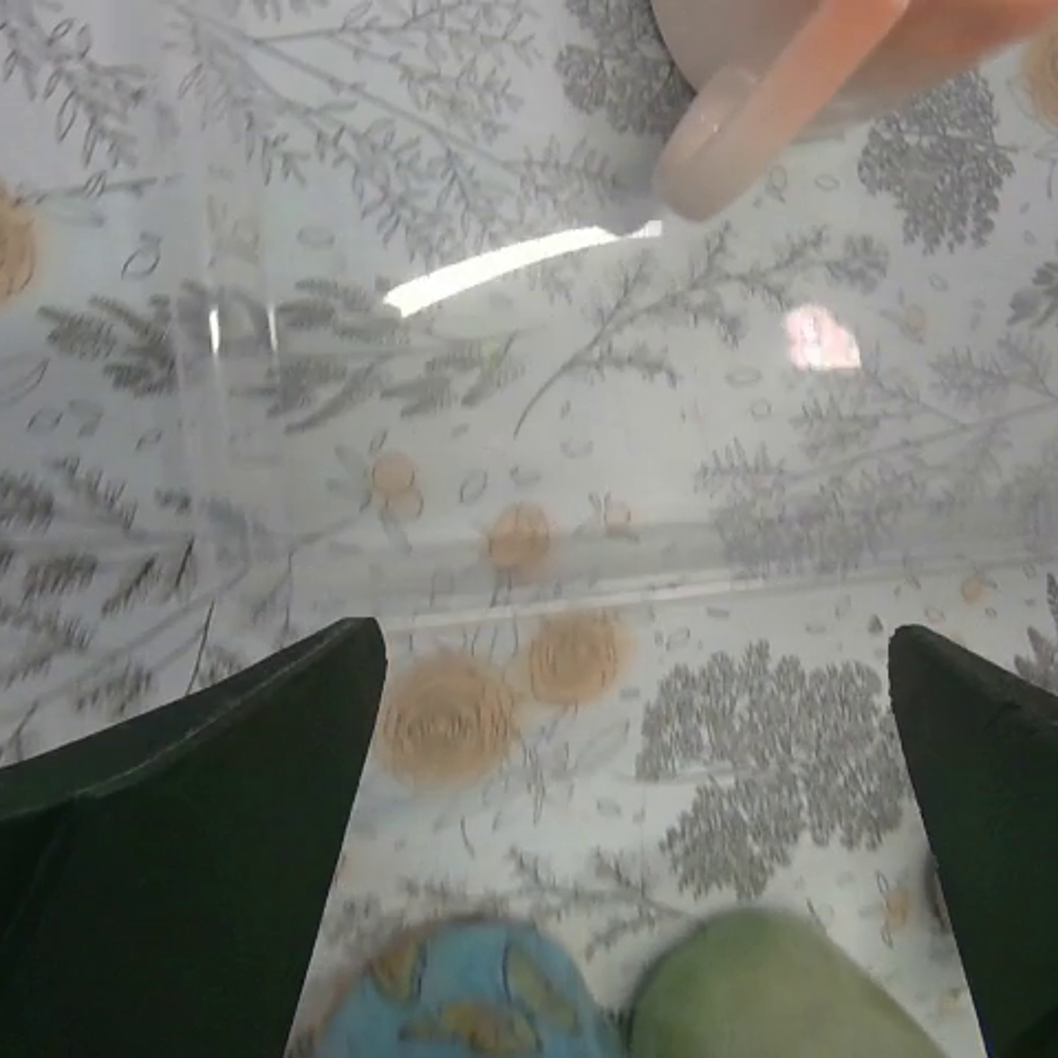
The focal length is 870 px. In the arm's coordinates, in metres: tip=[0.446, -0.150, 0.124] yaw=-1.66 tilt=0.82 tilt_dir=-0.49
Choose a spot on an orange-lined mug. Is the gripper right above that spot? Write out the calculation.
Orange-lined mug: pixel (779, 71)
Where the gripper would land: (496, 555)
Offset right in the image ≈ 0.045 m
Offset up in the image ≈ 0.110 m
Image right, in the arm's axes = (cos(yaw), sin(yaw)) = (cos(-1.66), sin(-1.66)) = (-0.089, -0.996)
Image up, in the arm's axes = (-sin(yaw), cos(yaw)) = (0.996, -0.089)
Move = offset right * image right + offset up * image up = 0.045 * (-0.089, -0.996) + 0.110 * (0.996, -0.089) = (0.106, -0.055) m
Goal = tip + move = (0.446, -0.150) + (0.106, -0.055) = (0.552, -0.205) m
Distance to move = sqrt(0.106^2 + (-0.055)^2) = 0.119 m
Lined up (within 0.02 m)? 0.119 >= 0.02, so no
